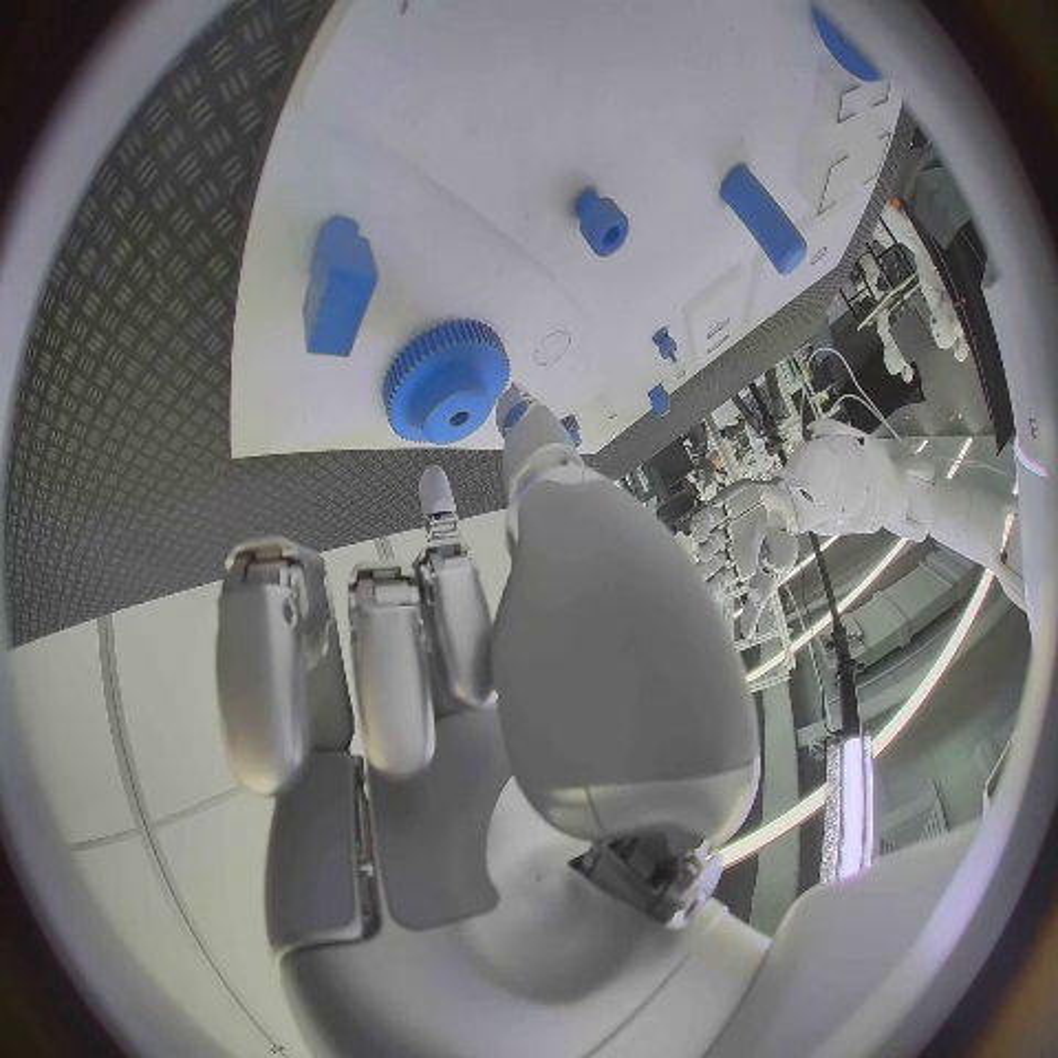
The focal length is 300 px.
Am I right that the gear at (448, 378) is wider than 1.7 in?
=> yes
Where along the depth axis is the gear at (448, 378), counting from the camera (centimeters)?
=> around 11.5 cm
